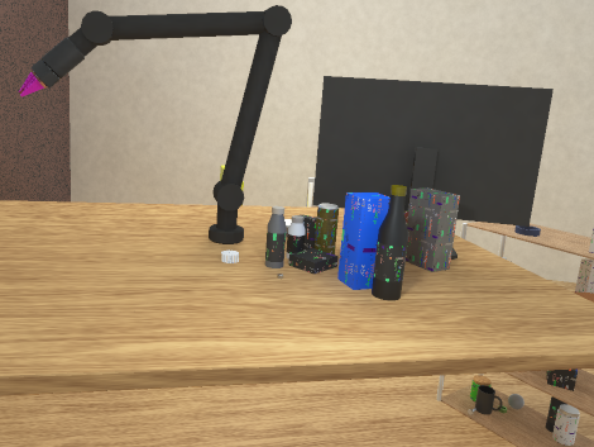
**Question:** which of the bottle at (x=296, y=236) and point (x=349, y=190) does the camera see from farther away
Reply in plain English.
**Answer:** I think point (x=349, y=190).

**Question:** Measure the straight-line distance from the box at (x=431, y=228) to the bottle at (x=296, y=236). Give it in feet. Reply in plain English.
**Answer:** 1.1 feet

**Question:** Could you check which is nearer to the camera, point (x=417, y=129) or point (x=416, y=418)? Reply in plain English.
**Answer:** Looks like point (x=417, y=129).

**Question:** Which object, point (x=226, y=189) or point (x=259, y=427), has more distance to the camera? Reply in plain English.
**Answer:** Farther: point (x=259, y=427)

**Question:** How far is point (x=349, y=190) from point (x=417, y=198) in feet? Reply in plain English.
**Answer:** Roughly 0.8 feet in a straight line.

